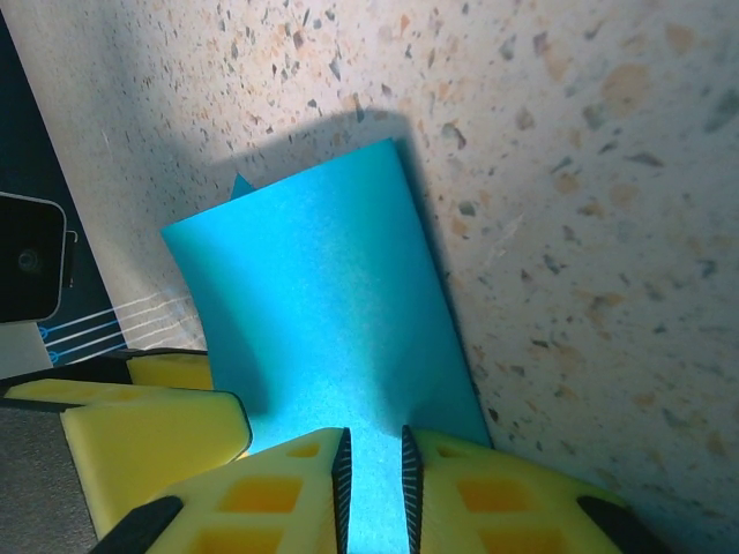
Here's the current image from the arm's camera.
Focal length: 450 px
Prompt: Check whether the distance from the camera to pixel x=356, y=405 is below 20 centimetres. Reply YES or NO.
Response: YES

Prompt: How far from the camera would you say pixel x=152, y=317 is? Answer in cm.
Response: 34.4

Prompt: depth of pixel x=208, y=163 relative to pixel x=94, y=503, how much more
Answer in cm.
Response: 4.2

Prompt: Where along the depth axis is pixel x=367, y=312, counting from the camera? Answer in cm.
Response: 8.5

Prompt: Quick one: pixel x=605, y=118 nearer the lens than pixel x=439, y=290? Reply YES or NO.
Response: YES

